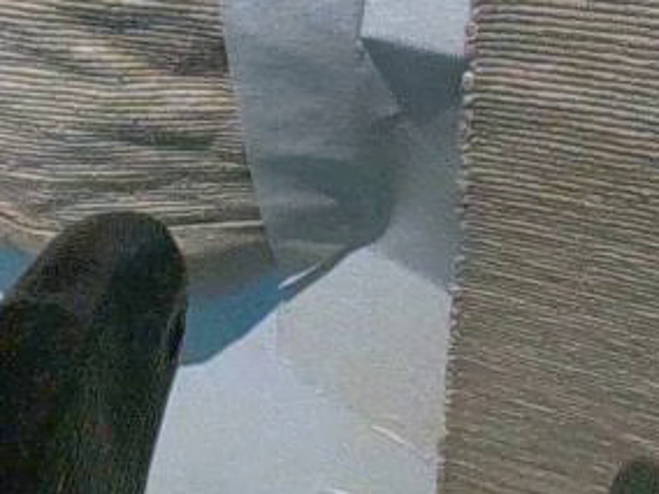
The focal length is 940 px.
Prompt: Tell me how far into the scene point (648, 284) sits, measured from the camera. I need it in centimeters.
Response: Point (648, 284) sits about 14.0 centimeters away.

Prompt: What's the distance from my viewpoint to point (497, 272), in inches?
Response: Around 6.0 inches.

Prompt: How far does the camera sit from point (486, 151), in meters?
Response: 0.136 meters from the camera.

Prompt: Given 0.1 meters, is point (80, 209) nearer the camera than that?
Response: no

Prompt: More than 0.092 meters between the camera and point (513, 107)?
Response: yes

